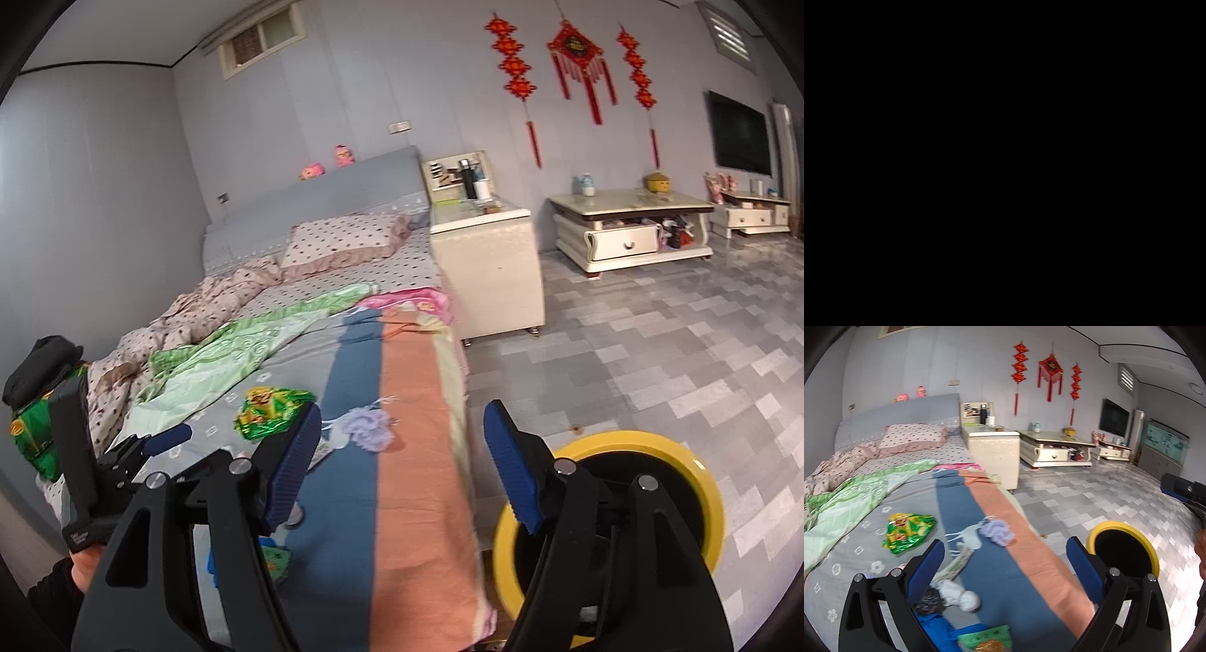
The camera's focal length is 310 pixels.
How far would I have to move to get from the bin at (609, 522) to the spot at pixel (139, 319) in a straight line (feet)?
8.2
Work out how far the bin at (609, 522) is from the camera's viewpoint. (Unit: feet)
0.2
distance camera the spot at pixel (491, 396)
(Unit: feet)
3.8
What distance separates the spot at pixel (342, 439) from the camera (feet)?
1.6
how far away is the spot at pixel (337, 133) from the camera in this shot
(Unit: feet)
6.7
Between the spot at pixel (522, 83) and the spot at pixel (491, 396), what's the distance (feet)?
7.5
